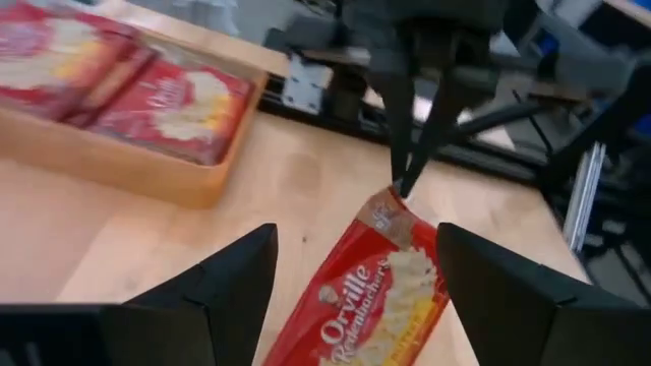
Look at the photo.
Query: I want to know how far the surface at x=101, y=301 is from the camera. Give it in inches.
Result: The estimated depth of the surface at x=101, y=301 from the camera is 9.5 inches.
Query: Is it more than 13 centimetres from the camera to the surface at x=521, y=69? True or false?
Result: true
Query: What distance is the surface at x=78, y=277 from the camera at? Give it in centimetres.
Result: The depth of the surface at x=78, y=277 is 24.6 centimetres.
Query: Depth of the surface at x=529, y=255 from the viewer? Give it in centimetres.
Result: The surface at x=529, y=255 is at a depth of 42.4 centimetres.
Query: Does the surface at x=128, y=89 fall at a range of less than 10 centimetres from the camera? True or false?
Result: false
